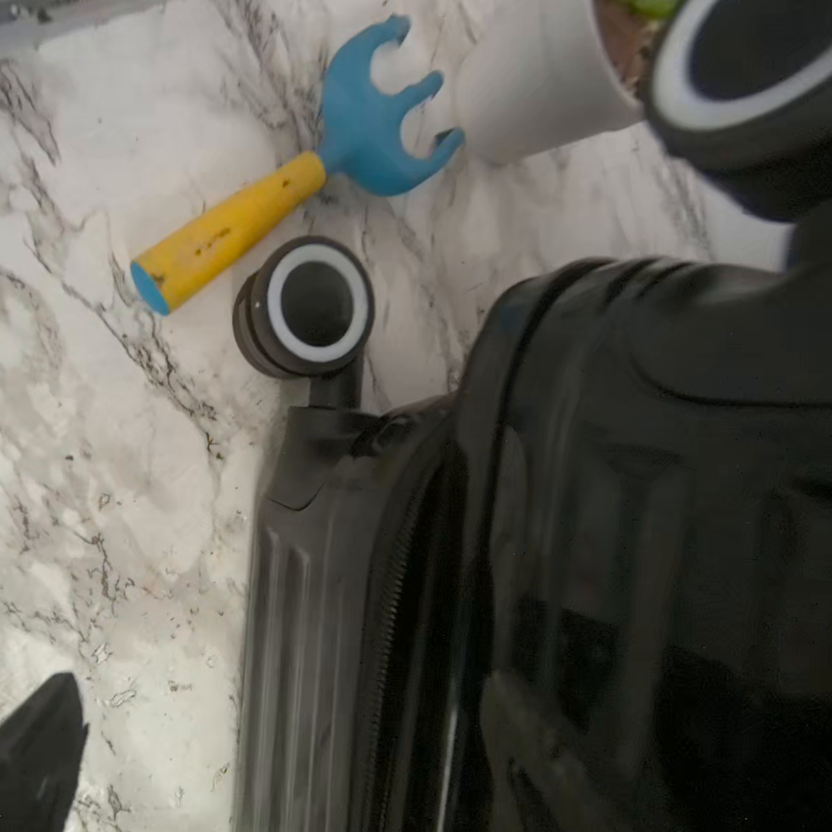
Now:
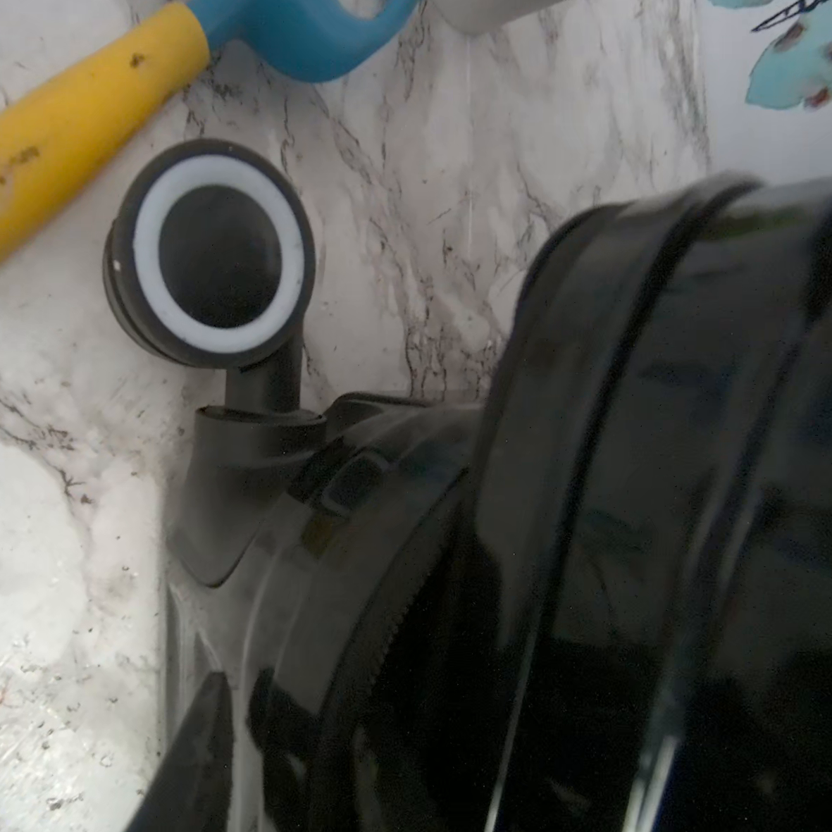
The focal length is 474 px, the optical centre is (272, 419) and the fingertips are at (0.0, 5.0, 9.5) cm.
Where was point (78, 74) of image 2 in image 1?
[253, 190]
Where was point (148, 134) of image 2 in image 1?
[280, 229]
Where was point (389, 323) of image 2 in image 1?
[435, 360]
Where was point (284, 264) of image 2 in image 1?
[355, 311]
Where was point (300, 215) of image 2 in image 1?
[367, 281]
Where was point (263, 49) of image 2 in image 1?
[354, 177]
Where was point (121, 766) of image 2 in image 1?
[220, 670]
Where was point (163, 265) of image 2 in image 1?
[282, 306]
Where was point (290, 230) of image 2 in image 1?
[360, 289]
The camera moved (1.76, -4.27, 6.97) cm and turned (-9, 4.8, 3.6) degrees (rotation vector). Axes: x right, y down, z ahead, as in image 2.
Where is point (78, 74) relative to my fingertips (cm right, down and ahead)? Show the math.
Same point in image 1: (253, 190)
Lens distortion: small
With the camera's turn undone = (253, 190) rotated by (9, -4.8, -3.6) degrees = (191, 90)
Parallax in x = 191 - 78 = 113 px
Pixels from centre = 191 - 272 = -81 px
Depth = (focal length · move right - pixels from centre · move ahead) / parallax = (474 · 1.76 - (-81) · 6.97) / 113 = (834.24 - (-564.57)) / 113 = 1398.81 / 113 = 12.4 cm
Right of the camera ≈ -5.1 cm
Down from the camera ≈ -8.5 cm
Offset = (right, down, depth) - fingertips = (-5.1, -8.5, 12.4) - (0.0, 5.0, 9.5) = (-5.1, -13.5, 2.9) cm
Between the fingers? no
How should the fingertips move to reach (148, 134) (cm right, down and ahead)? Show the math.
Same point in image 1: (280, 229)
Lens distortion: small
With the camera's turn undone = (280, 229) rotated by (9, -4.8, -3.6) degrees = (224, 136)
Parallax in x = 224 - 148 = 76 px
Pixels from centre = 224 - 272 = -48 px
Depth = (focal length · move right - pixels from centre · move ahead) / parallax = (474 · 1.76 - (-48) · 6.97) / 76 = (834.24 - (-334.56)) / 76 = 1168.8 / 76 = 15.4 cm
Right of the camera ≈ -4.1 cm
Down from the camera ≈ -8.7 cm
Offset = (right, down, depth) - fingertips = (-4.1, -8.7, 15.4) - (0.0, 5.0, 9.5) = (-4.1, -13.7, 5.9) cm
Between the fingers? no
